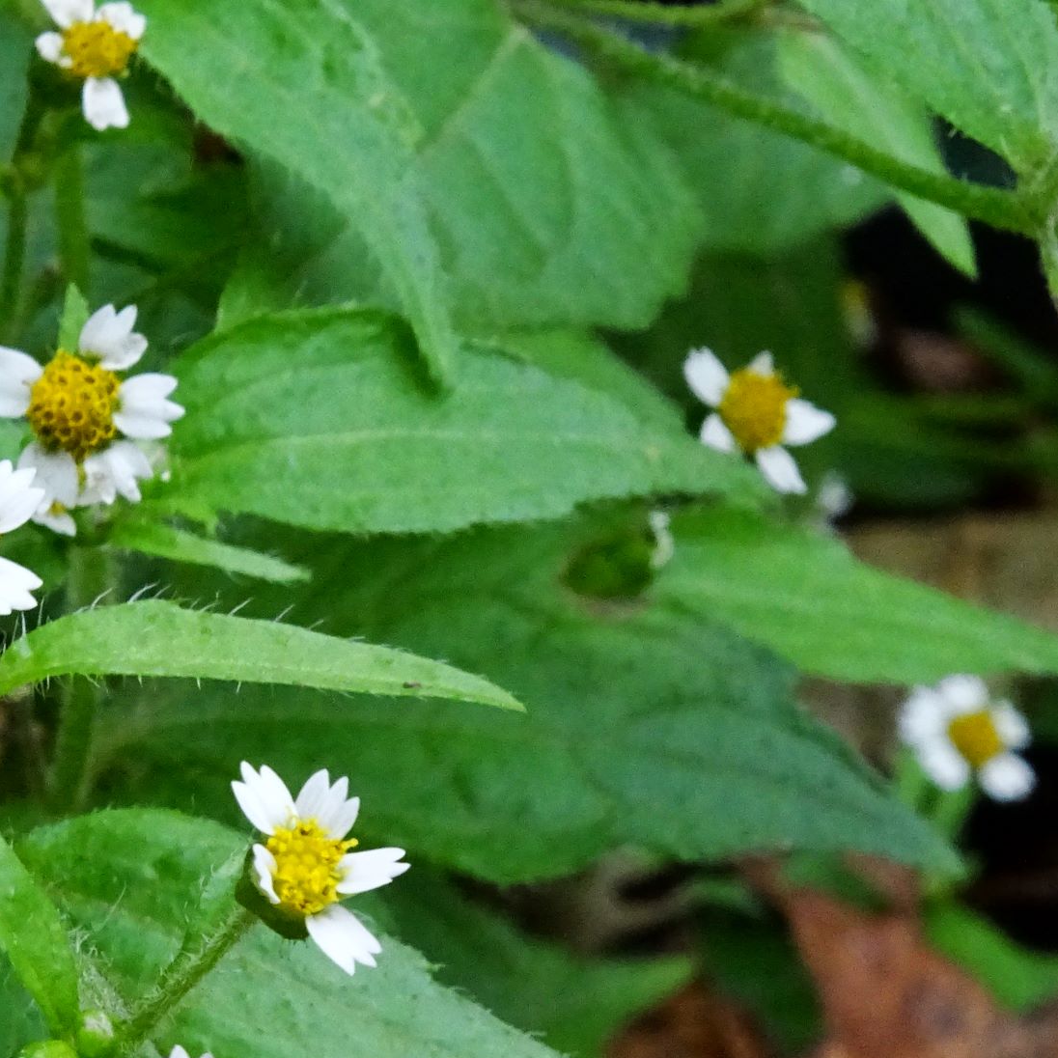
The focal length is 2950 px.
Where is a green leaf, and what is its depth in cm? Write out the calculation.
Pixel: (543, 765)
Edges: (116, 705), (925, 825)
Size in pixels = sqrt((925 - 116)**2 + (825 - 705)**2) = 818 px
Actual size ~ 4.6 cm
Distance = focal length * actual size / size in pixels = 2950 * 4.6 / 818 = 16.6 cm
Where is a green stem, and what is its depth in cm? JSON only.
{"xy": [182, 977], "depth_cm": 13.1}
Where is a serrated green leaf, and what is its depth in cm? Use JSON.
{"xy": [332, 1006], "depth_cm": 13.2}
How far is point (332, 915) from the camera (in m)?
0.129
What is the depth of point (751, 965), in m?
0.230
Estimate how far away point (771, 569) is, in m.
0.183
